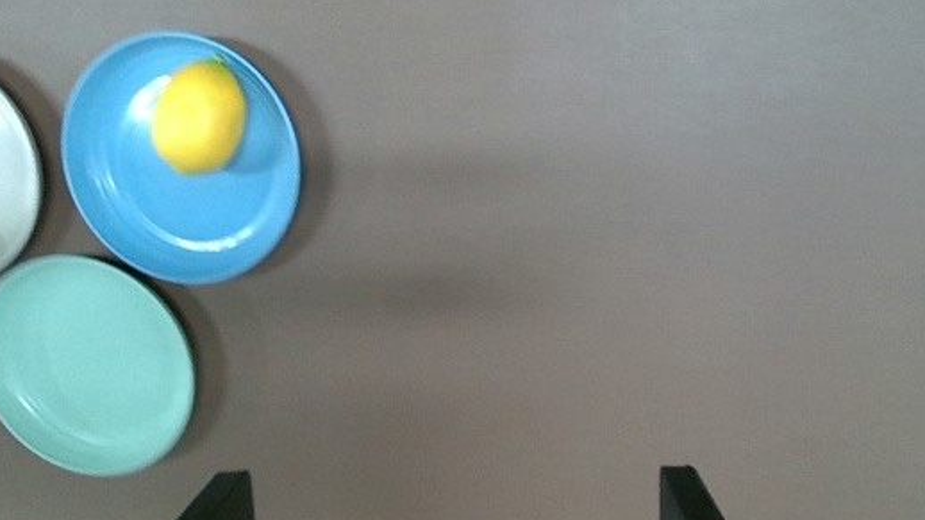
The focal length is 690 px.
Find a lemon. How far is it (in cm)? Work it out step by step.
Pixel: (200, 111)
Opposite edges: (199, 61), (199, 172)
Apparent span = 172 - 61 = 111 px
Physical span ≈ 8.2 cm
Depth = focal length · physical span / apparent span = 690 · 8.2 / 111 = 51.0 cm
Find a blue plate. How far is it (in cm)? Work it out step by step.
Pixel: (175, 227)
Opposite edges: (181, 33), (181, 281)
Apparent span = 281 - 33 = 248 px
Physical span ≈ 20.2 cm
Depth = focal length · physical span / apparent span = 690 · 20.2 / 248 = 56.2 cm
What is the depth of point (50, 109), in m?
0.58
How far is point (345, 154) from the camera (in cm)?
55.8
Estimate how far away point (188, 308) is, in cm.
60.1
